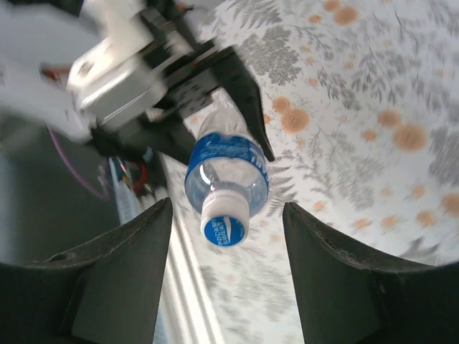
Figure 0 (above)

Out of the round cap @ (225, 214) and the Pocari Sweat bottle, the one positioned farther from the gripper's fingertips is the Pocari Sweat bottle.
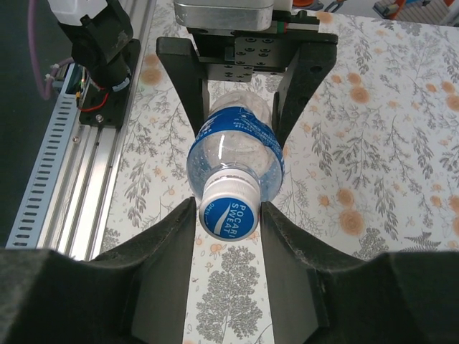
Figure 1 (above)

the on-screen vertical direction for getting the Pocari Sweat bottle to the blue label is down
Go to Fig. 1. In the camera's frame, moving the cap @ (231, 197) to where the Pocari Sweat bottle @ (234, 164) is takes 0.002 m to the right, 0.016 m up and 0.025 m forward.
